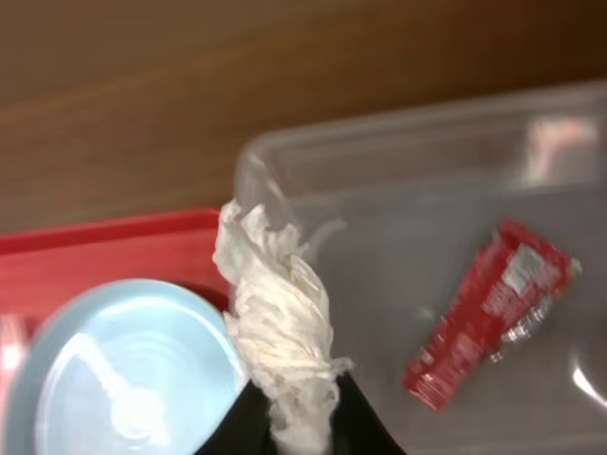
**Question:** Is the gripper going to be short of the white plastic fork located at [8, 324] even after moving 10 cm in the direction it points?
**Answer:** Yep.

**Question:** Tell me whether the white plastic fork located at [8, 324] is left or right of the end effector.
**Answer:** Left for the white plastic fork located at [8, 324].

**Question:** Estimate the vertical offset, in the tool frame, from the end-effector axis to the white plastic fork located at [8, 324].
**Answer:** You'd move 13.4 cm down.

